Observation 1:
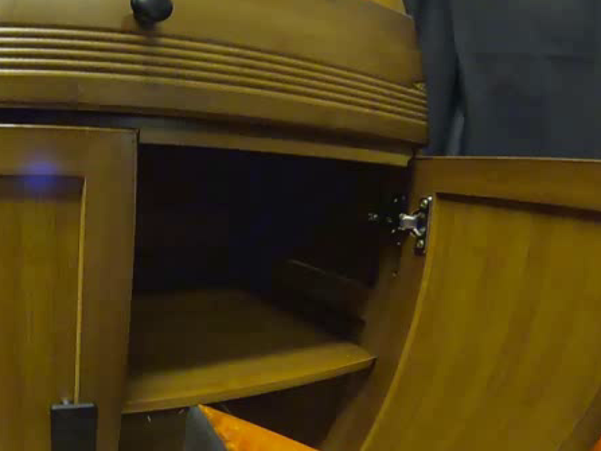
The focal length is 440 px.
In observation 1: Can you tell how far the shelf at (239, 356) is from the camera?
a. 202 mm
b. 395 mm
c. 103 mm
b.

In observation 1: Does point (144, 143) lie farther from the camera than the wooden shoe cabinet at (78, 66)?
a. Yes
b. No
a.

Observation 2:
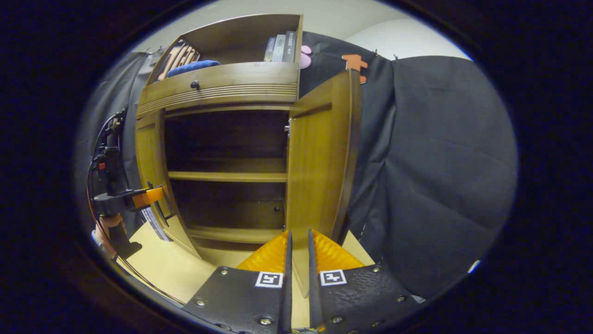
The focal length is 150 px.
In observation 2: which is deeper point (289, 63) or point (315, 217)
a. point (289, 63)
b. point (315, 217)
a.

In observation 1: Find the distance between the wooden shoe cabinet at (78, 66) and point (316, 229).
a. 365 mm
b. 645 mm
a.

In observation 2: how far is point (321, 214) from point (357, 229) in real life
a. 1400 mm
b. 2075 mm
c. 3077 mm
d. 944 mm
d.

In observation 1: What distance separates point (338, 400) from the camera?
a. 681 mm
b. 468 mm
b.

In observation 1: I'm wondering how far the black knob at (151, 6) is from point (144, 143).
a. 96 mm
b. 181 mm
a.

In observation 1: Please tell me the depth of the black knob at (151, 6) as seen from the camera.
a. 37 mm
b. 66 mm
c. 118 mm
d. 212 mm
d.

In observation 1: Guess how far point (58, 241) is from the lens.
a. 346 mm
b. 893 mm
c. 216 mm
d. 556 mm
c.

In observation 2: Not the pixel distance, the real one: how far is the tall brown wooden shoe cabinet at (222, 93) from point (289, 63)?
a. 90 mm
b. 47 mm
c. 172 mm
c.

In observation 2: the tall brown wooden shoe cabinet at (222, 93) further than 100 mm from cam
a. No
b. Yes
b.

